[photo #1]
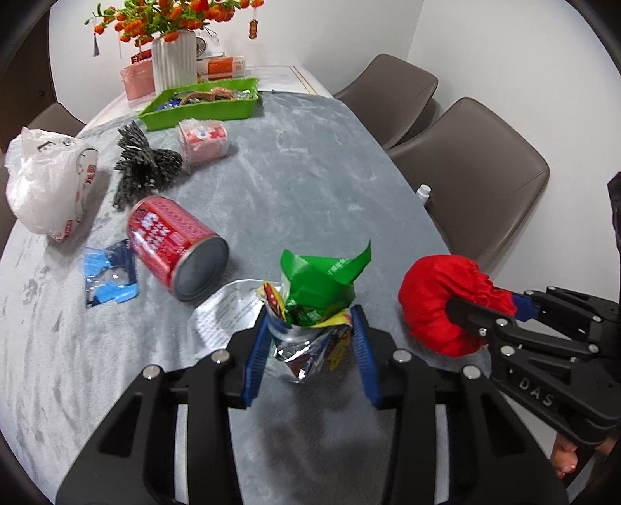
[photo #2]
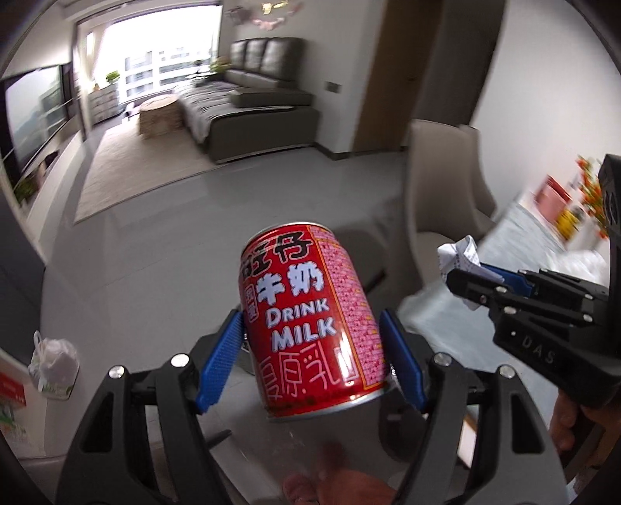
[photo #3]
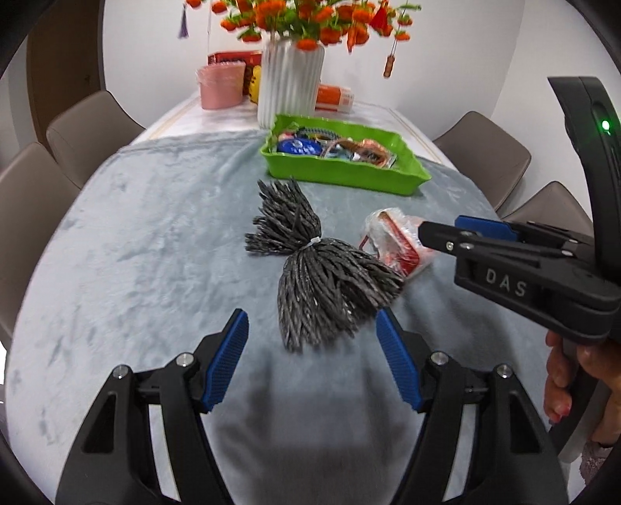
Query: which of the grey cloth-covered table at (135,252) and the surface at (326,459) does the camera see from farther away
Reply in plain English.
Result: The grey cloth-covered table at (135,252) sits farther back.
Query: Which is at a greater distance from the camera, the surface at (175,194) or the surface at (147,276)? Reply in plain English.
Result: The surface at (175,194) is deeper.
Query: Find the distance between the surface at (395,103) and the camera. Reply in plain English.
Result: 77.1 cm, roughly.
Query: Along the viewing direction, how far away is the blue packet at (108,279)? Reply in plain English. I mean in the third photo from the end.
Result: Roughly 18.1 cm.
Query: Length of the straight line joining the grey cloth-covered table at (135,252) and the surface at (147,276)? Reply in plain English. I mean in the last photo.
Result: Best guess: 3.9 cm.
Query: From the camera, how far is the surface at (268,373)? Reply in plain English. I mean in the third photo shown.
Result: 16.3 cm or so.
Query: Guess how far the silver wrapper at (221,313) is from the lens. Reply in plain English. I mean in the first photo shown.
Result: I'd estimate 16.1 cm.
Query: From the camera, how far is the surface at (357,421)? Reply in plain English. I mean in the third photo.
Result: The depth is 14.6 cm.
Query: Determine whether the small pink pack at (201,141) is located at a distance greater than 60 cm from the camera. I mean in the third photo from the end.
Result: no
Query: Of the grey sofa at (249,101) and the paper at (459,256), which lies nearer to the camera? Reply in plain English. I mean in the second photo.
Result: Closer: the paper
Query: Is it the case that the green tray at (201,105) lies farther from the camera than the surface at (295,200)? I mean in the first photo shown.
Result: yes
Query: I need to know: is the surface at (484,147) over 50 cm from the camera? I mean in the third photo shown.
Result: yes
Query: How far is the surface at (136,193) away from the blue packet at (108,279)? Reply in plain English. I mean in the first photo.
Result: Estimated: 12.7 cm.
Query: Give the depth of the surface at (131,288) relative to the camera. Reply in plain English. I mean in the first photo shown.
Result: Around 18.2 cm.
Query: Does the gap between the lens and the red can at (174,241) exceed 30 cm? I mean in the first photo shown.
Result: no
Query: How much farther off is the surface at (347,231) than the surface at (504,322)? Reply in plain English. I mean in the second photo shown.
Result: It's 138.2 cm deeper.
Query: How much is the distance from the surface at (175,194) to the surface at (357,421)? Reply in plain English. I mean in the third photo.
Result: Looks like 32.4 cm.
